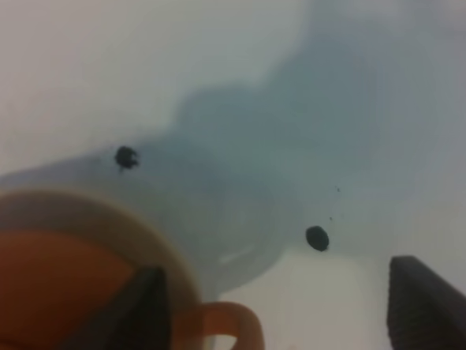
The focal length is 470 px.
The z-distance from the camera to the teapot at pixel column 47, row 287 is 14.9 centimetres.
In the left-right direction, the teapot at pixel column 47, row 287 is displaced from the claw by 6.8 centimetres to the left.
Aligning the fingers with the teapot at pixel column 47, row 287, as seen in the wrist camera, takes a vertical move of 1.8 centimetres down.
